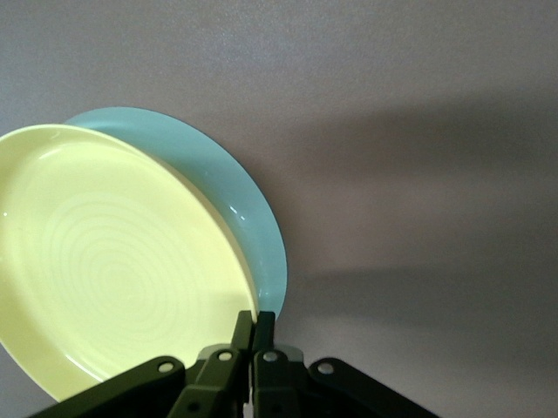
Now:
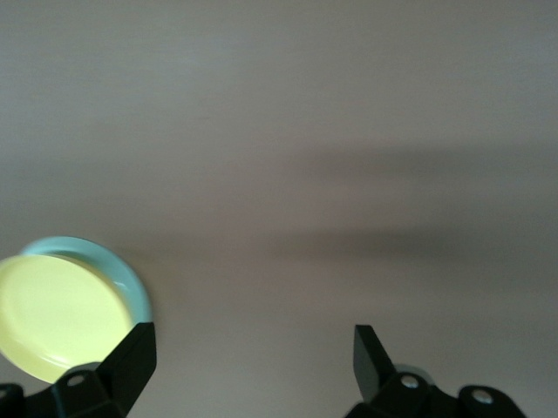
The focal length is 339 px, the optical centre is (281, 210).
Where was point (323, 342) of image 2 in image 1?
out of view
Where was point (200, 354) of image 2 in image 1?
[397, 350]
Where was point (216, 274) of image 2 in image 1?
[459, 142]
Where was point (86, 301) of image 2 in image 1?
[146, 239]
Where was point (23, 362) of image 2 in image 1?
[51, 370]
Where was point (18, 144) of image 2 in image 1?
out of view
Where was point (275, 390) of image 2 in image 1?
out of view
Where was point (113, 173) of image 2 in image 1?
out of view
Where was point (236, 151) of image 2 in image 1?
out of view
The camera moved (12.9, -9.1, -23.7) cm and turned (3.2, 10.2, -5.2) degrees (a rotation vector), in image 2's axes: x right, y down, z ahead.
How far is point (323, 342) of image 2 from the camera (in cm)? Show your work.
Same point in image 1: out of view, so can't triangulate
Depth by eye ≈ 41.0 cm
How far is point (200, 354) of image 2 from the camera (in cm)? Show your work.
Same point in image 1: (397, 350)
Lens distortion: small
Corrected for the turn = (397, 350) rotated by (-3.2, -10.2, 5.2) degrees = (321, 374)
Shift in x = 321 − 200 = 121 px
Pixels from centre = 321 − 281 = 40 px
Depth = (focal length × move right − pixels from centre × move ahead) ÷ shift = (339 × 12.9 − 40 × (-23.7)) ÷ 121 = (4373.1 − (-948)) ÷ 121 = 5321.1 ÷ 121 = 44.0 cm
